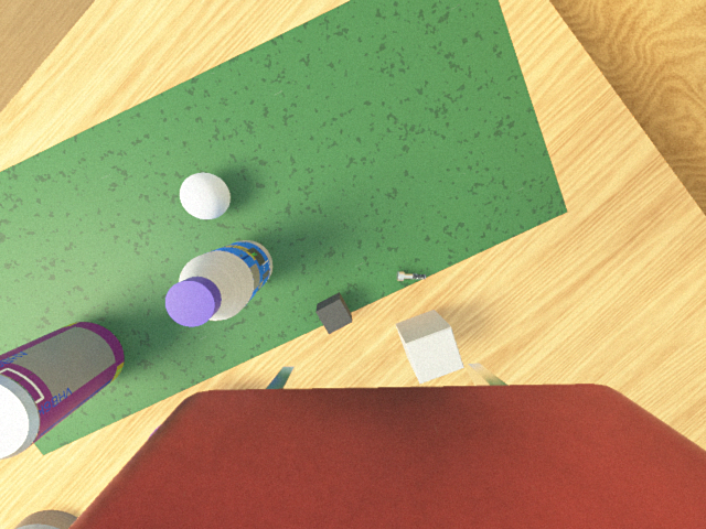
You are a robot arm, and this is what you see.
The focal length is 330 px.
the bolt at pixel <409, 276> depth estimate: 13.5 in
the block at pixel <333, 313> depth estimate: 12.8 in
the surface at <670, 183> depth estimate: 13.8 in
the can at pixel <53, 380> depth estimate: 10.3 in
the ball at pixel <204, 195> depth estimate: 11.2 in
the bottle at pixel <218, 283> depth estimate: 8.7 in
